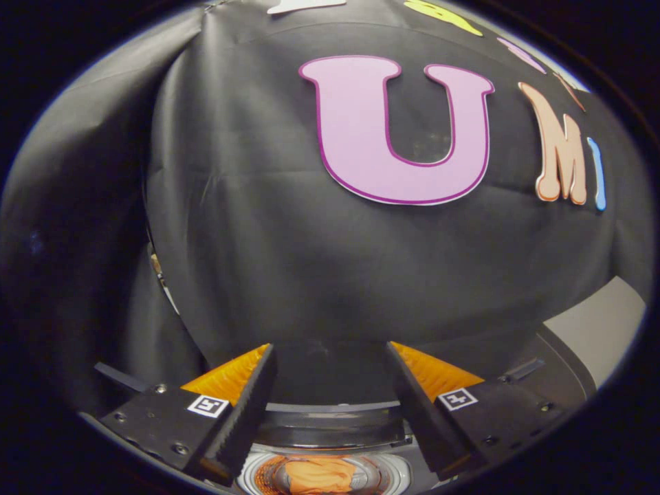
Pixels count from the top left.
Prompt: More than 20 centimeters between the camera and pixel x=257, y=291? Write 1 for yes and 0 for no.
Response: 1

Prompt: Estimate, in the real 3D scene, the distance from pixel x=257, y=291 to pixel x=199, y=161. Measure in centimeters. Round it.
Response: Close to 23 centimeters.

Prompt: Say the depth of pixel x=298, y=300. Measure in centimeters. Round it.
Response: 33 centimeters.

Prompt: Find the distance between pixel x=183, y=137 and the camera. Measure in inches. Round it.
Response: About 8 inches from the camera.

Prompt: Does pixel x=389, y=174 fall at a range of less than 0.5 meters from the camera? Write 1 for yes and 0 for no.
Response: 1

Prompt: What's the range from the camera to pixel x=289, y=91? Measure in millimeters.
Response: Looks like 227 millimeters.

